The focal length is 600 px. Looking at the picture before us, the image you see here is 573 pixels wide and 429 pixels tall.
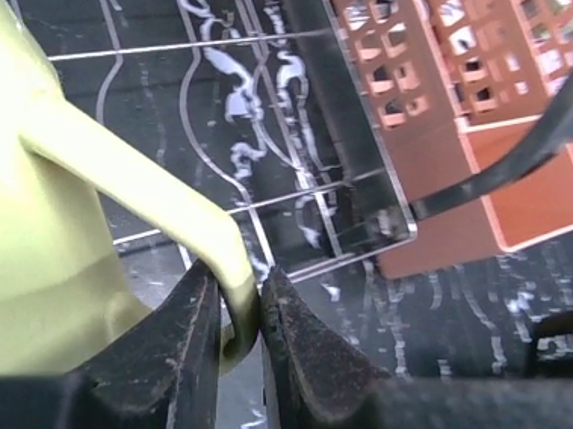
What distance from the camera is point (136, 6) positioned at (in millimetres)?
321

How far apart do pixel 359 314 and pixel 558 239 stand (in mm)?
198

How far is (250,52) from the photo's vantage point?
1.155 feet

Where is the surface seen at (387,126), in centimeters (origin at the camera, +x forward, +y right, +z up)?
(33.6, 5.6, 5.0)

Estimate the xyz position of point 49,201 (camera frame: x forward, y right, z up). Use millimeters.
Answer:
(116, -48, 3)

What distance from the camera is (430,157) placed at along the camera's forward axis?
311 millimetres

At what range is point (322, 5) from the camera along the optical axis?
0.967 ft

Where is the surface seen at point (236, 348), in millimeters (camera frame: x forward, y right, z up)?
(133, -11, -30)

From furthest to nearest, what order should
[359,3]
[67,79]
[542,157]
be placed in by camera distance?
[359,3] → [67,79] → [542,157]

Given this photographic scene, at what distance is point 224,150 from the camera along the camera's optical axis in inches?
12.86

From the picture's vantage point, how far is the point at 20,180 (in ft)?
0.361

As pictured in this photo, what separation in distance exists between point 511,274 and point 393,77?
0.579 feet

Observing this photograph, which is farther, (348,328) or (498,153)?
(498,153)

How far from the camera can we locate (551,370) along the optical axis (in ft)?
1.124

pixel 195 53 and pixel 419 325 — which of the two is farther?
pixel 419 325

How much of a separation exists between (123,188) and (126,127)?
19.9 cm

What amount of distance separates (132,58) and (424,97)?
15.5cm

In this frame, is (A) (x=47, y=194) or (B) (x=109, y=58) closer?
(A) (x=47, y=194)

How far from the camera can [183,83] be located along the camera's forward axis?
1.062ft

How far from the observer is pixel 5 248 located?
11.1cm

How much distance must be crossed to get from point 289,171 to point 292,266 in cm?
5.6

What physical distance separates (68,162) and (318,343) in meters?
0.057

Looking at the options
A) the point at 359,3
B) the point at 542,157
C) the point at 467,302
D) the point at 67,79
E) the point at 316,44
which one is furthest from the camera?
the point at 467,302
